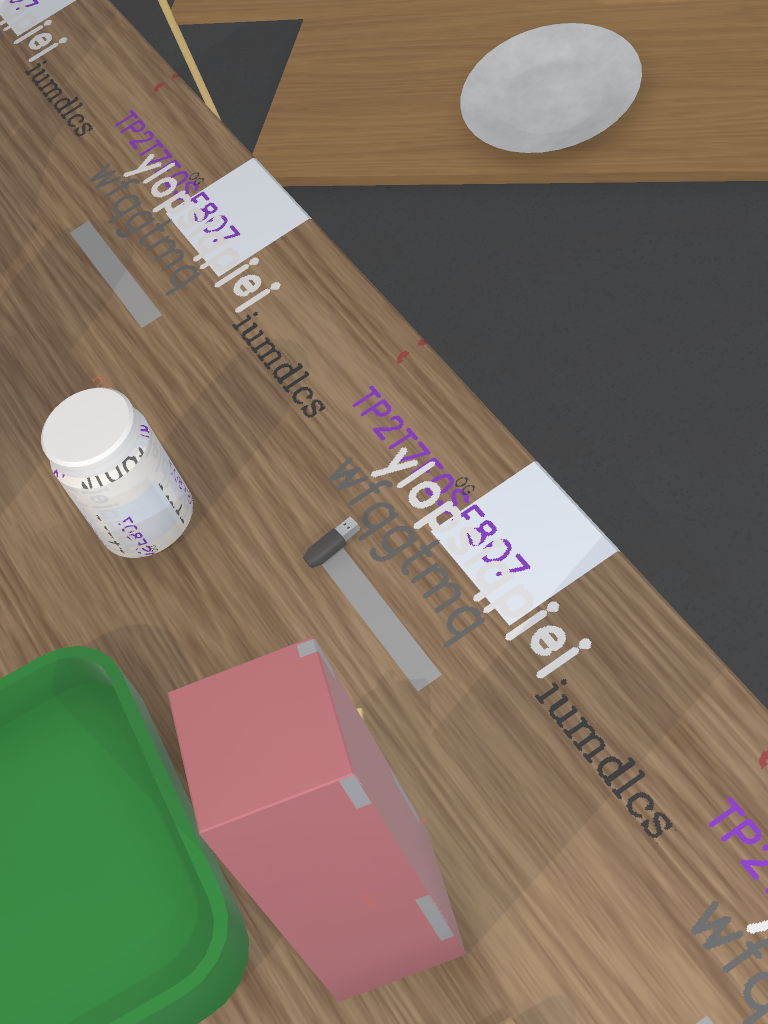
Prompt: How far does the plug at pixel <330, 543> lie from the point of view of this shot? Use cm. Round it. Spell it out.
Response: One hundred two centimetres

Prompt: Is the camera more than 200 centimetres away from the spot at <63, 896>?
Response: Nope

Prompt: For this image, determine the depth of the spot at <661, 358>. Use cm. Round it. Spell it out.
Response: One hundred ninety-two centimetres

Prompt: Tell me the distance from the camera to the box at pixel <314, 819>. Use cm. Round it. Spell it out.
Response: Seventy-three centimetres

